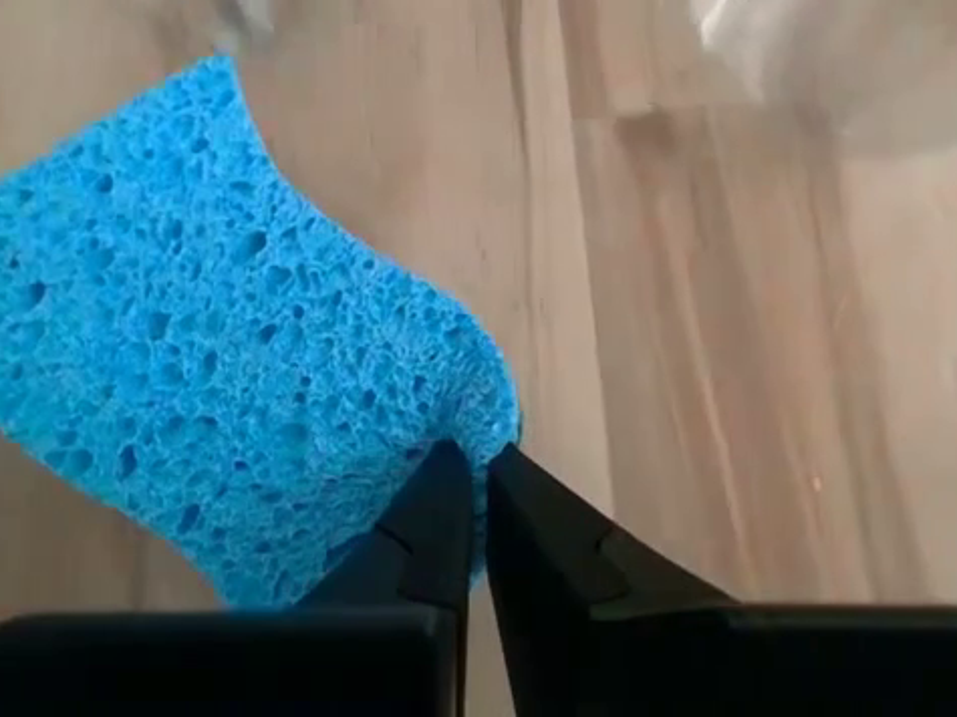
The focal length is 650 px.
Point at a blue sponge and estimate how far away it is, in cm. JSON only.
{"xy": [220, 365], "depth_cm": 10.7}
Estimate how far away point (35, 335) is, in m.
0.108
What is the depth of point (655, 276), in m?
0.134
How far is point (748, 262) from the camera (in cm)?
13.3
